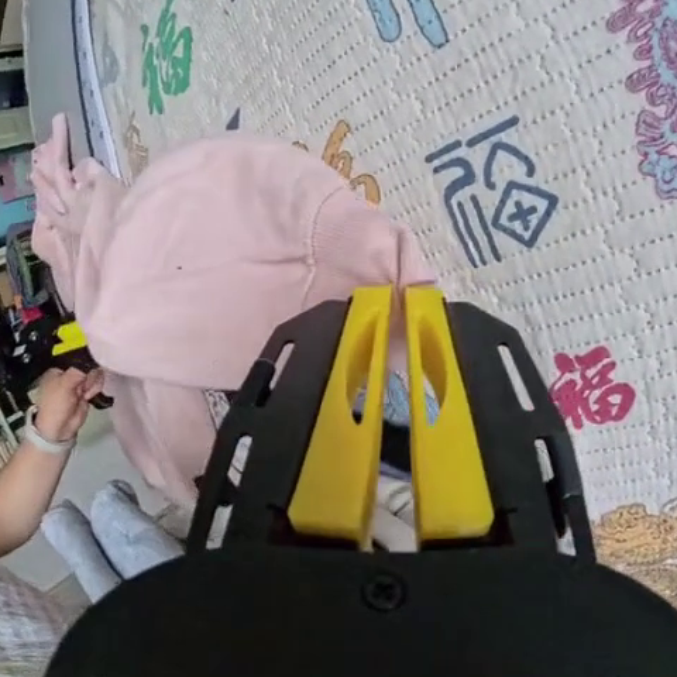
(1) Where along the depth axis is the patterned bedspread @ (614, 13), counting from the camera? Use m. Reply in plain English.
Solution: 0.126 metres or so.
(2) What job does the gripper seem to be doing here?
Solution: It seems to be handling a piece of clothing on a bed, perhaps to fold or move it.
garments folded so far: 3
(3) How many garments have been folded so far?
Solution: 3 garments
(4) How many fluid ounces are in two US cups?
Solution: 16 fluid ounces
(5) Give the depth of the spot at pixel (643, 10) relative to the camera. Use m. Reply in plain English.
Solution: That's 0.115 metres.
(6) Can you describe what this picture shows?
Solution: A black gripper with yellow fingers is at the edge of a pink knitted garment on a pale quilted cover with colorful Chinese characters, while a person holds a similar device at the left.
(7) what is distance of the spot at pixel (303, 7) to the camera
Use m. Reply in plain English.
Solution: I'd say 0.241 metres.
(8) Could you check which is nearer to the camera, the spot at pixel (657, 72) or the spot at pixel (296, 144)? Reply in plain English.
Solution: Should be the spot at pixel (657, 72).
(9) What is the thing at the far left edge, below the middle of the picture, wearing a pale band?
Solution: It is a person's arm, with its hand gripping something black.
